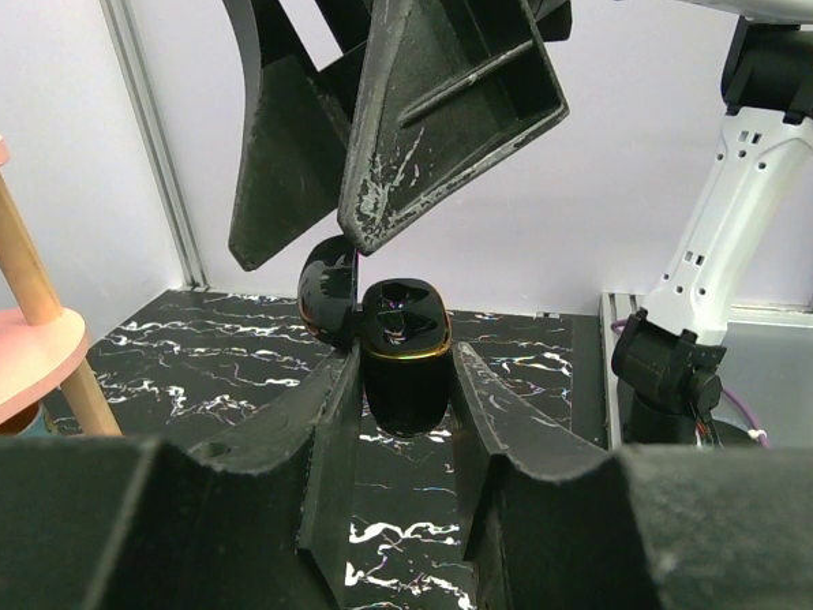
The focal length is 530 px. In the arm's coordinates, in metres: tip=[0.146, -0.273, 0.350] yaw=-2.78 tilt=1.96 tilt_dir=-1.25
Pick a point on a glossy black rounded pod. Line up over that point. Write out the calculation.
Glossy black rounded pod: pixel (404, 329)
Where the gripper would land: (404, 356)
Gap right in the image ≈ 0.003 m
Gap up in the image ≈ -0.016 m, after correcting for the viewing angle (in raw pixels, the point is above the landing spot)
Image right, in the arm's axes = (cos(yaw), sin(yaw)) = (cos(-2.78), sin(-2.78)) = (-0.935, -0.354)
Image up, in the arm's axes = (-sin(yaw), cos(yaw)) = (0.354, -0.935)
Move = gap right × image right + gap up × image up = 0.003 × (-0.935, -0.354) + (-0.016) × (0.354, -0.935) = (-0.008, 0.014) m
Goal = tip + move = (0.146, -0.273) + (-0.008, 0.014) = (0.138, -0.259) m
Length of the move = √((-0.008)² + 0.014²) = 0.016 m
Lined up before moving (within 0.02 m)? 0.016 < 0.02, so yes
